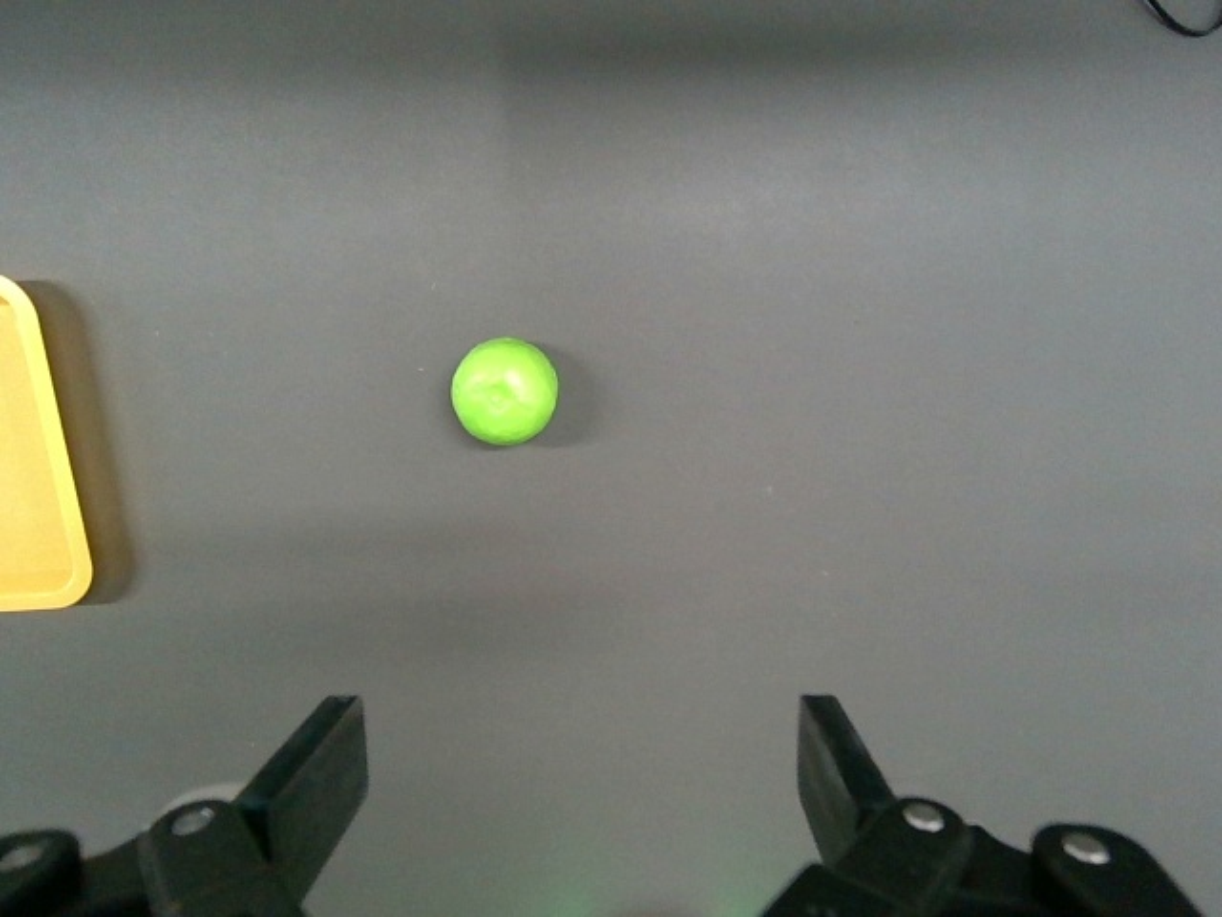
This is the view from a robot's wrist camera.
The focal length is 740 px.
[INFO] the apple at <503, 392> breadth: 8 centimetres.
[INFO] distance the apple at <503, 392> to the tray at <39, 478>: 40 centimetres.
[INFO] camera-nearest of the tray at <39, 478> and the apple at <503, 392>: The apple.
